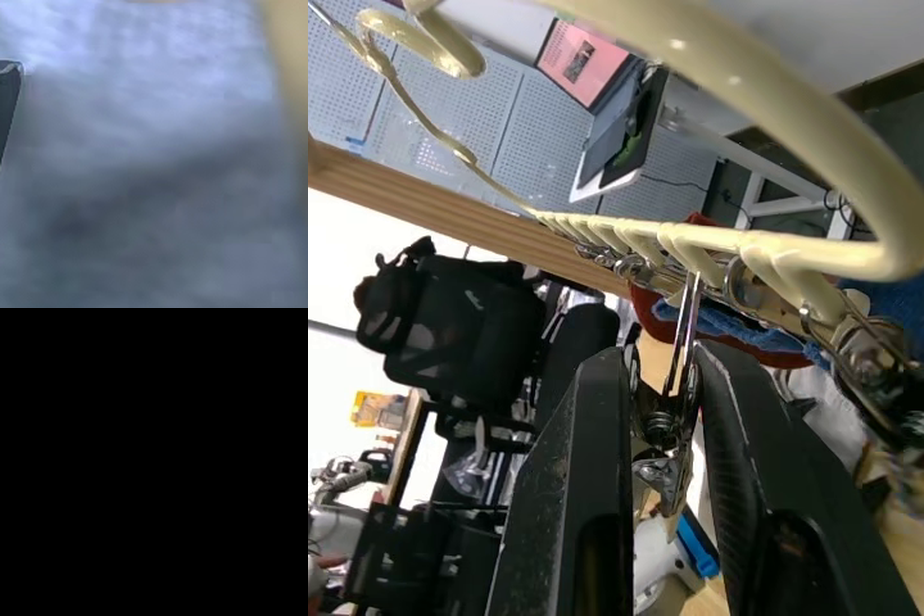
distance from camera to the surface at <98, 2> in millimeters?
approx. 120 millimetres
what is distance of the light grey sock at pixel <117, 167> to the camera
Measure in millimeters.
approx. 103 millimetres
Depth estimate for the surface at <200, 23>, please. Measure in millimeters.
approx. 117 millimetres
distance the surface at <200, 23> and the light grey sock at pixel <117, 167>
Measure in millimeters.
approx. 35 millimetres
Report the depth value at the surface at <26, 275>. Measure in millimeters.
approx. 97 millimetres
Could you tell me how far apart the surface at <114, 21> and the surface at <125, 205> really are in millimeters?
approx. 39 millimetres
